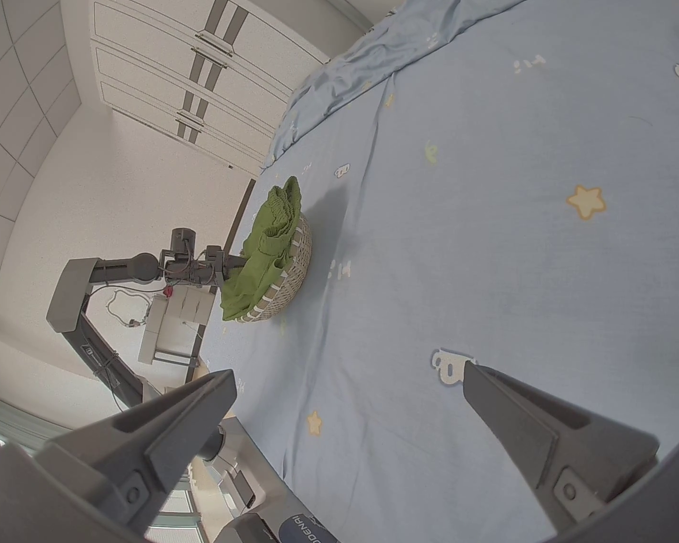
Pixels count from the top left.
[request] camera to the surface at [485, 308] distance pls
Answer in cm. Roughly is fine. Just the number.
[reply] 21
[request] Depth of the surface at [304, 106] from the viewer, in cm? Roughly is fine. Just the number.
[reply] 79
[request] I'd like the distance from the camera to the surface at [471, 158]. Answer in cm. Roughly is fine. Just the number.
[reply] 27
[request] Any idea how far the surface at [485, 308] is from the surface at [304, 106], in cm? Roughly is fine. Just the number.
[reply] 91
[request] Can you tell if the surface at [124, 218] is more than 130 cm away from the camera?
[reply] yes
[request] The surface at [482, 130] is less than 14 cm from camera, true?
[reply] no
